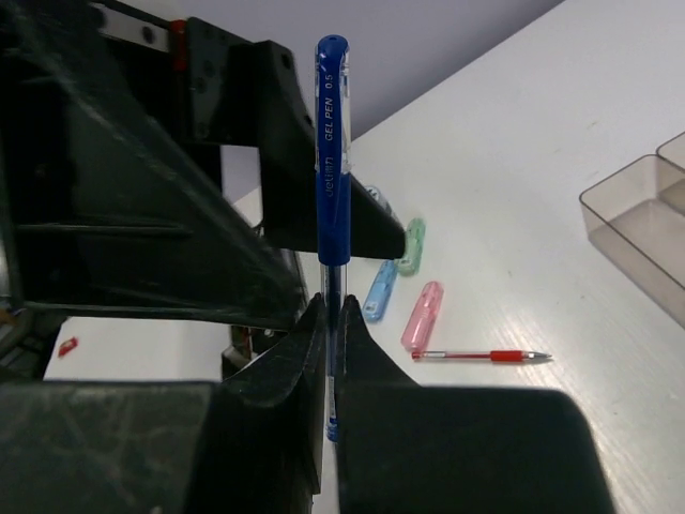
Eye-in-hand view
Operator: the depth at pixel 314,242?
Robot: About 203 millimetres.
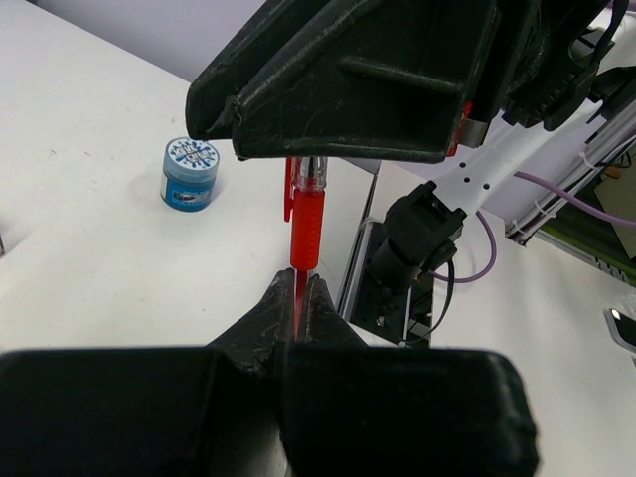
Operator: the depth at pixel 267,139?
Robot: About 94 millimetres.
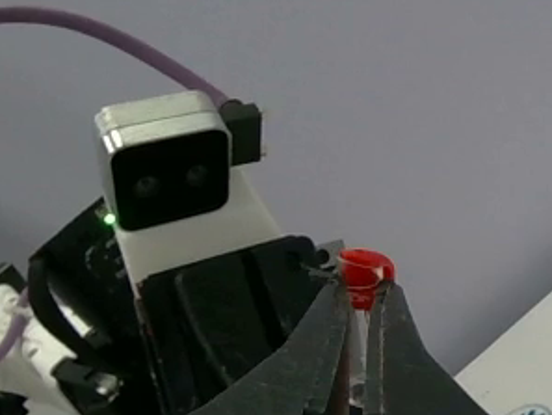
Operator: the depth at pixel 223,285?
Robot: About 257 millimetres.
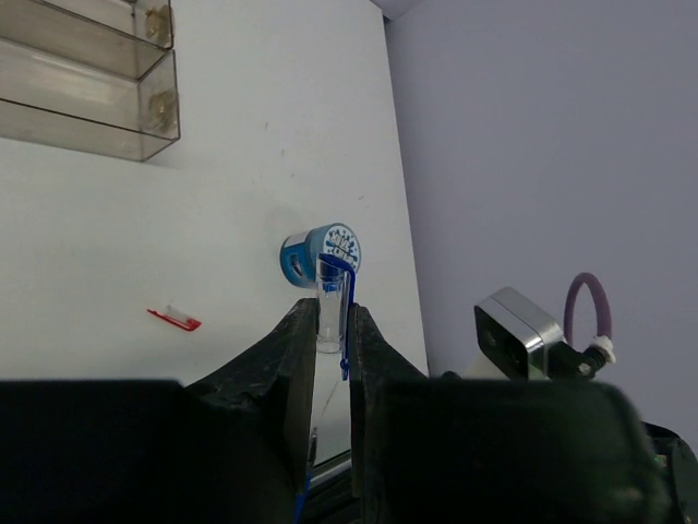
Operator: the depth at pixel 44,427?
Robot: About 32 millimetres.
